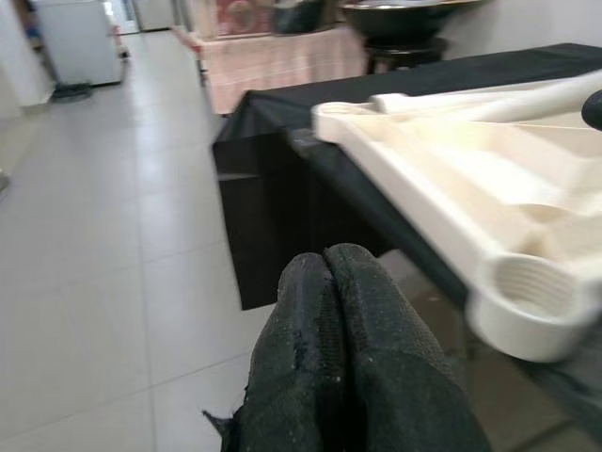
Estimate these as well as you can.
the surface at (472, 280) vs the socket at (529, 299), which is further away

surface at (472, 280)

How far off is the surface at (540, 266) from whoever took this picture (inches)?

9.9

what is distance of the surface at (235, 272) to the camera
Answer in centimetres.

102.1

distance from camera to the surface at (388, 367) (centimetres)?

6.2

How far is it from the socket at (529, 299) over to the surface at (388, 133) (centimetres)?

29.5

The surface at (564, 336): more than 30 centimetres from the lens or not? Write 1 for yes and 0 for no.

0

